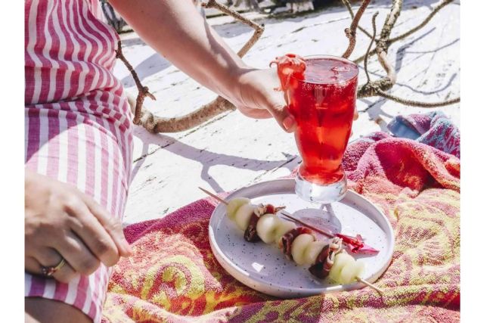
<question>Measure longest side of the white ceramic plate. Answer in centimeters. No need to be exact.</question>
<answer>20</answer>
<question>Do you think the wooden skewer stick at x=307, y=225 or the tall glass is bigger in real life?</question>
<answer>wooden skewer stick</answer>
